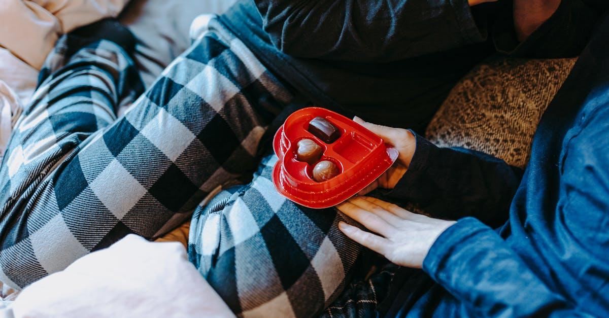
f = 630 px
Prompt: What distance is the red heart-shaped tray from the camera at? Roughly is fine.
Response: About 81 centimeters

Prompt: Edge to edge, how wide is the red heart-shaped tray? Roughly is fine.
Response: About 16 centimeters

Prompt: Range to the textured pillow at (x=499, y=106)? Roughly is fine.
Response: About 93 centimeters

